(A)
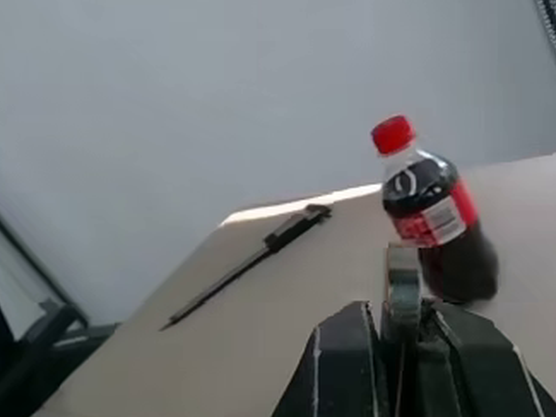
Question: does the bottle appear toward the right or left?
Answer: Right

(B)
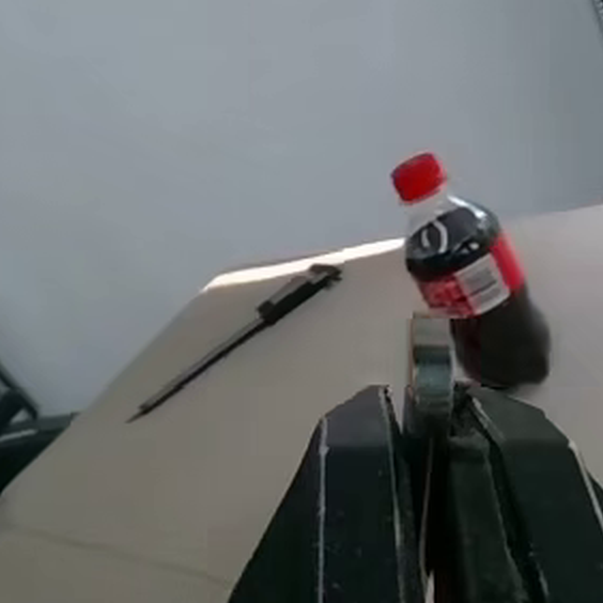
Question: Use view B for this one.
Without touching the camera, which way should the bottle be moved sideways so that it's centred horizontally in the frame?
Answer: Left

